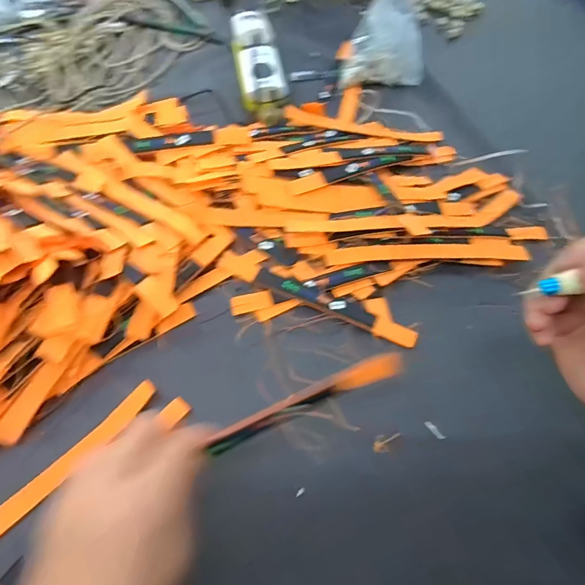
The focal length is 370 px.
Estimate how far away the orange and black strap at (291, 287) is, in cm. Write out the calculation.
Edges: (223, 253), (418, 334)
True span ≈ 22.4 cm
Apparent span = √((418 − 223)² + (334 − 253)²) = 211 px
Distance = focal length × true span / apparent span = 370 × 22.4 / 211 = 39.3 cm
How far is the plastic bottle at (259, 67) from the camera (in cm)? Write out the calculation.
Edges: (245, 11), (273, 124)
True span ≈ 17.7 cm
Apparent span = √((273 − 245)² + (124 − 11)²) = 116 px
Distance = focal length × true span / apparent span = 370 × 17.7 / 116 = 56.5 cm
